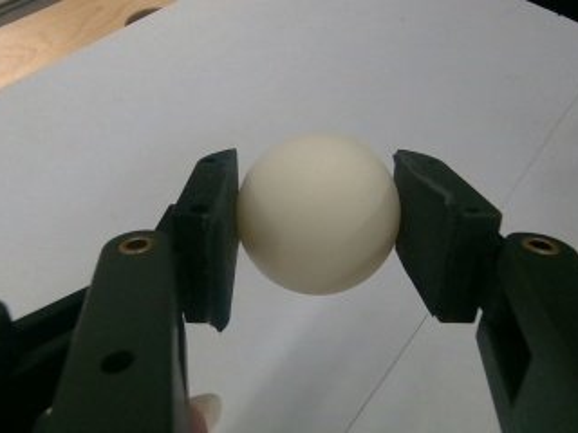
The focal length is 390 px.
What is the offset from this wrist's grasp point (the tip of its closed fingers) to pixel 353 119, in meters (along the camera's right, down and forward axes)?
(0.039, -0.062, 0.161)

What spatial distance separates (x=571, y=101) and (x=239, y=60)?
254 mm

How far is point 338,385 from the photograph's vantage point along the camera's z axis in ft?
0.584

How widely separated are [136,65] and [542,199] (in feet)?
0.953

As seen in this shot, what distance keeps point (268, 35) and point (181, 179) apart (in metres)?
0.155

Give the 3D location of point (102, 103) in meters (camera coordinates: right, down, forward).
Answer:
(-0.126, -0.076, 0.263)

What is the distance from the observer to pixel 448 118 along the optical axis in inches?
10.88

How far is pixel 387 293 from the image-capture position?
0.667 ft

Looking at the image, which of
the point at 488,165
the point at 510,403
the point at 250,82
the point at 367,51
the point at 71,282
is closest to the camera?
the point at 510,403

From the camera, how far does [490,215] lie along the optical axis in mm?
80

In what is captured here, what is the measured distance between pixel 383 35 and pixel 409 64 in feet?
0.129

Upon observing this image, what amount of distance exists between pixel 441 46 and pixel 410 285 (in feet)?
0.726

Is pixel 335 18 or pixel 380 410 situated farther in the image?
pixel 335 18

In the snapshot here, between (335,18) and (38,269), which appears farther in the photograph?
(335,18)

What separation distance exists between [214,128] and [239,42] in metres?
0.095

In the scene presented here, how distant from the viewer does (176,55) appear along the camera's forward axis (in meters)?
0.294

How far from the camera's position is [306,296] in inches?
7.85

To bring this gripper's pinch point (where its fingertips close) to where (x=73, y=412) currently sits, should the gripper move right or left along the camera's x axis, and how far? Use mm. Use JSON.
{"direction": "left", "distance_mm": 31}

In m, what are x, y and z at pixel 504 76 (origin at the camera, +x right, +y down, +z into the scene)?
(0.170, -0.110, 0.305)

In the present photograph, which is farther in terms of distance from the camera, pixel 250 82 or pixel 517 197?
pixel 250 82

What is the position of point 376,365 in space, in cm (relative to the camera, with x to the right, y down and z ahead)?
(4.1, 7.0, 18.4)

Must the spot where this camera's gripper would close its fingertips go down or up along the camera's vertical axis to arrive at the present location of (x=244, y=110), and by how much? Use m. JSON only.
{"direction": "up", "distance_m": 0.067}

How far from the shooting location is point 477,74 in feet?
1.001

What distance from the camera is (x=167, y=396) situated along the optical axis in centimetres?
4.8

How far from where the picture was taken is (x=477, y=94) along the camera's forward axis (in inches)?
11.49

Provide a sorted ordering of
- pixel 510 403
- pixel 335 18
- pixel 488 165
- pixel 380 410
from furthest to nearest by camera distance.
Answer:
1. pixel 335 18
2. pixel 488 165
3. pixel 380 410
4. pixel 510 403

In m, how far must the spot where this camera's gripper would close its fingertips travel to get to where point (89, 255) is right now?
0.148
